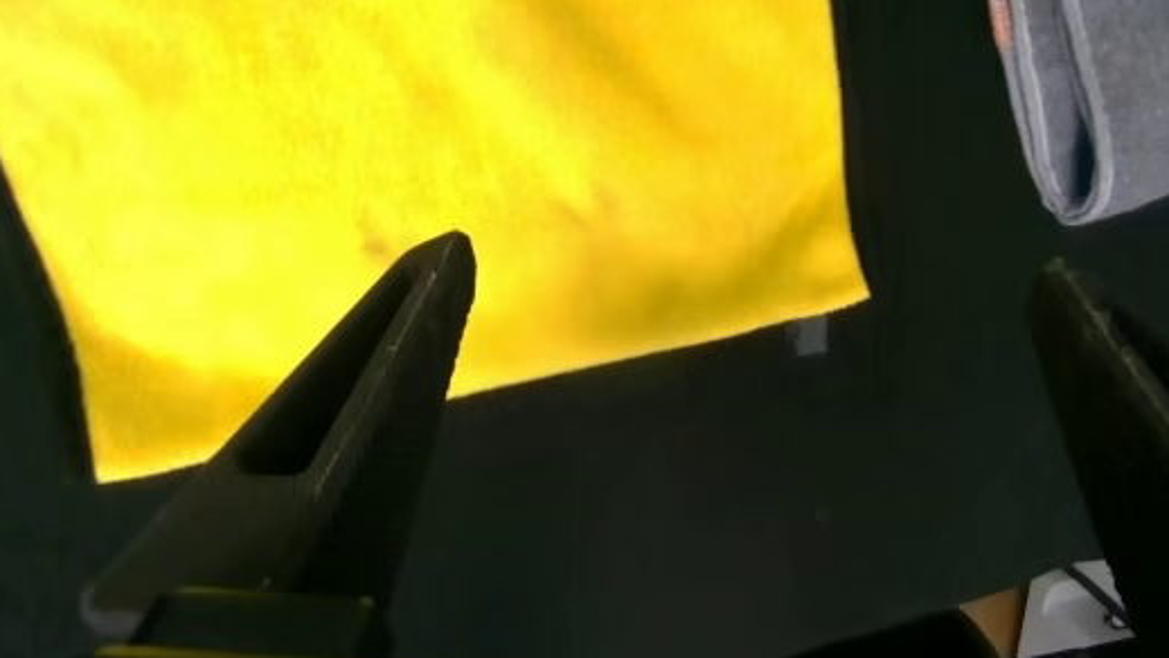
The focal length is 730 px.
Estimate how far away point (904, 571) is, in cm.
36.6
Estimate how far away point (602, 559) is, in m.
0.323
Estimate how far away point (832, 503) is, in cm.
34.3
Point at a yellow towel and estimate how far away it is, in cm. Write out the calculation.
Location: (269, 109)
Edge pixels: (23, 212), (837, 110)
Span in pixels = √((837 − 23)² + (212 − 110)²) = 820 px
Physical span ≈ 27.4 cm
Depth = focal length × physical span / span in pixels = 730 × 27.4 / 820 = 24.4 cm
